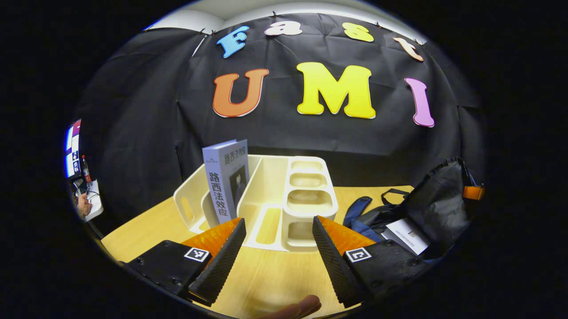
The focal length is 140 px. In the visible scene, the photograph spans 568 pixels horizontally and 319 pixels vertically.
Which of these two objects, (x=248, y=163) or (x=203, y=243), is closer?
(x=203, y=243)

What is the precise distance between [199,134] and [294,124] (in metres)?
0.502

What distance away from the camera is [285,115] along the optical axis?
0.572 metres

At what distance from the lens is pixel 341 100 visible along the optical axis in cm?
51.1

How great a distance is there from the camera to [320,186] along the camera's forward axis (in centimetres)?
29.4

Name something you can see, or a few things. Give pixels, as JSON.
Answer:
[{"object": "bookshelf", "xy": [284, 199]}]

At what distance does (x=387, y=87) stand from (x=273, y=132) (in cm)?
63.2

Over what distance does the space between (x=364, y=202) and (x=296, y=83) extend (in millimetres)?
617

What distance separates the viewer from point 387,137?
490 millimetres

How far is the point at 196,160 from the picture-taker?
71.0 cm

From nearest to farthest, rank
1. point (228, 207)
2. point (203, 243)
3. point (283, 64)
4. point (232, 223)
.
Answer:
1. point (203, 243)
2. point (232, 223)
3. point (228, 207)
4. point (283, 64)

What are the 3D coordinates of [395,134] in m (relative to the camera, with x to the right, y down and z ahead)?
(0.503, -0.141, 0.472)

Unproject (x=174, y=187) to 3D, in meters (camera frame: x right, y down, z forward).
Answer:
(-0.677, 0.184, 0.667)

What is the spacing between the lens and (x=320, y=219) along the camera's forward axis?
0.134 metres

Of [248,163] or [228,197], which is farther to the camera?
[248,163]

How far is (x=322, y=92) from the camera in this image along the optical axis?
51.9cm

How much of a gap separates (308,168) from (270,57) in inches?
25.75

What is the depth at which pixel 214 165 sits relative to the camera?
0.740 feet
